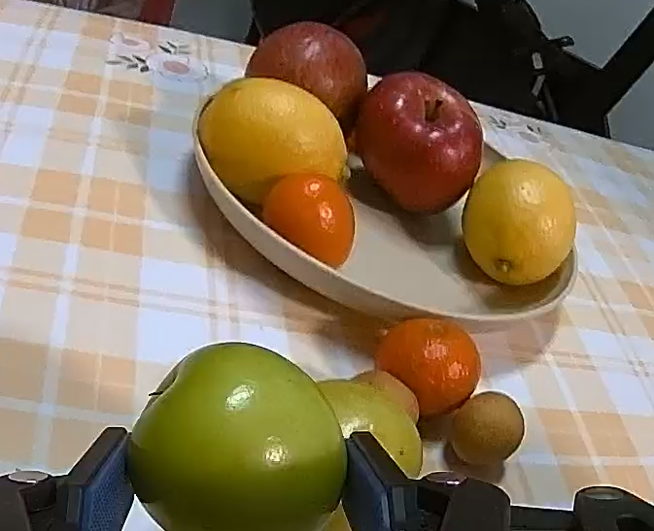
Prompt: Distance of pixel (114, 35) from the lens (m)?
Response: 0.433

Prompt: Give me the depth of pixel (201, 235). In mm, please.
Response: 299

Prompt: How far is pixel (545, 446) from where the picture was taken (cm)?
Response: 27.2

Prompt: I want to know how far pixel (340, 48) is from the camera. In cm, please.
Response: 34.8

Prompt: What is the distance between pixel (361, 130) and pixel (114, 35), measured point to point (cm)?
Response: 19.4

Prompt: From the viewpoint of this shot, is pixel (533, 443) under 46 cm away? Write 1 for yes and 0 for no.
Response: 1

